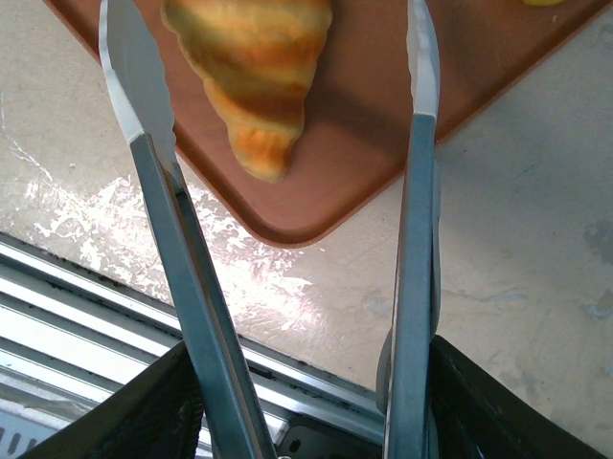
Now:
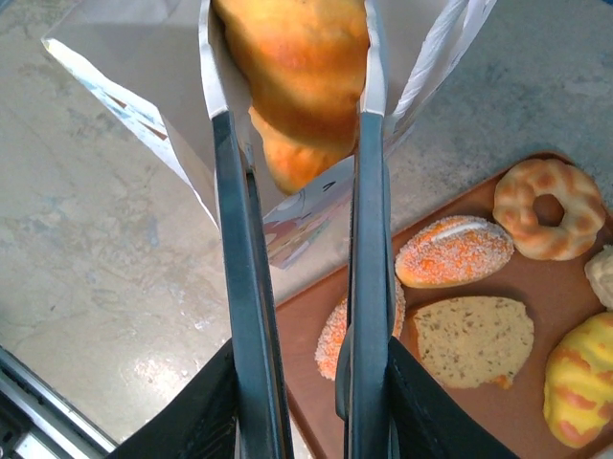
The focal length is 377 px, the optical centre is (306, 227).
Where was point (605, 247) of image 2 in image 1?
out of view
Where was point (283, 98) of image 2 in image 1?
moved
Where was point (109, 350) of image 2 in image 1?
out of view
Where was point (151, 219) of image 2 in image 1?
out of view
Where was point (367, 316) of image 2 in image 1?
moved
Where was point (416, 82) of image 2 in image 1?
moved
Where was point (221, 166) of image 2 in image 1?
moved
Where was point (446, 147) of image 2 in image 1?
out of view
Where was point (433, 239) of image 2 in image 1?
out of view
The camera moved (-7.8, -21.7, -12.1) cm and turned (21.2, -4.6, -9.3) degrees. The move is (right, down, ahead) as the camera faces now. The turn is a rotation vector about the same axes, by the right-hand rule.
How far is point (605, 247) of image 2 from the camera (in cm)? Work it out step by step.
Match in image 1: out of view, so can't triangulate
Depth: about 36.5 cm
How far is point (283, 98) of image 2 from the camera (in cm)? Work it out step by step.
Match in image 1: it moved, so can't triangulate
Depth: about 14.3 cm
